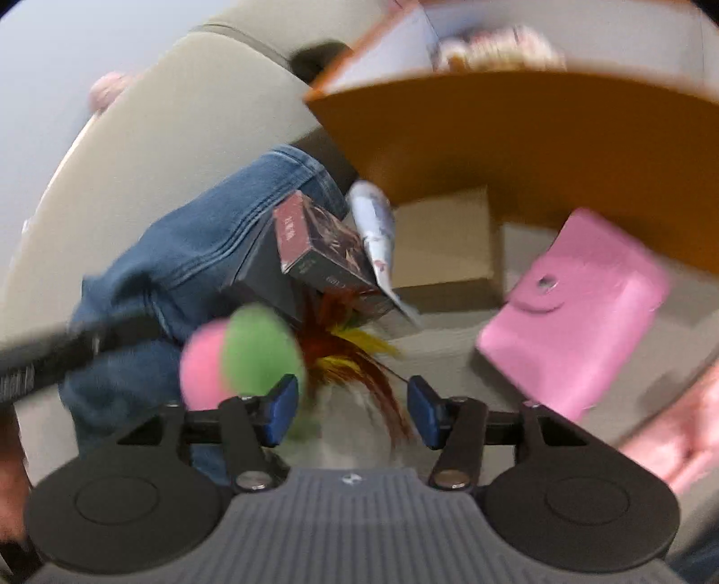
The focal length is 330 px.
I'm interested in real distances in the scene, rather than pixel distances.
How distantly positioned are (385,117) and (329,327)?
147mm

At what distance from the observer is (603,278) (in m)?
0.148

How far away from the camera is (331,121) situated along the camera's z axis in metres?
0.201

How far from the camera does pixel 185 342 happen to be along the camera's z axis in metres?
0.247

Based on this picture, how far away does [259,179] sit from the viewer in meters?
0.285

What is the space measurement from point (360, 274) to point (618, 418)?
176 millimetres

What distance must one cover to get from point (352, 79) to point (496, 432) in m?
0.263

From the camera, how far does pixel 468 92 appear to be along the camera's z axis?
0.428 ft

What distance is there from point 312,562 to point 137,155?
0.444 m

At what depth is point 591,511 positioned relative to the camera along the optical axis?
0.039 metres

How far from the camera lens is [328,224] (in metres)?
0.219

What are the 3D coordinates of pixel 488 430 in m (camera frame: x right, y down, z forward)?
(0.037, 0.036, 0.083)

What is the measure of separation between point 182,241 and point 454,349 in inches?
9.02

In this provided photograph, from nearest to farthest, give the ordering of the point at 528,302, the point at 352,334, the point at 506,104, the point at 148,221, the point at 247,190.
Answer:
the point at 506,104 → the point at 528,302 → the point at 352,334 → the point at 247,190 → the point at 148,221

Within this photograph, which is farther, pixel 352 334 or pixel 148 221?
pixel 148 221

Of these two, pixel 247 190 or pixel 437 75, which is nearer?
pixel 437 75

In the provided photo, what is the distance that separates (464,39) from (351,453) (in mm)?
395

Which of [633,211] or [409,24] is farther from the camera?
[409,24]

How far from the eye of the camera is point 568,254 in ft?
0.537

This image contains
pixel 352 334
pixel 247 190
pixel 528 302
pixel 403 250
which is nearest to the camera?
pixel 528 302

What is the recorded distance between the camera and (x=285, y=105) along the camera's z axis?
1.277 feet

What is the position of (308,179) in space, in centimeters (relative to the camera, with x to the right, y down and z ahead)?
(-4.5, -11.4, 29.4)

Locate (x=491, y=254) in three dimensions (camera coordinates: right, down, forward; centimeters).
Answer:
(7.6, -2.8, 17.8)
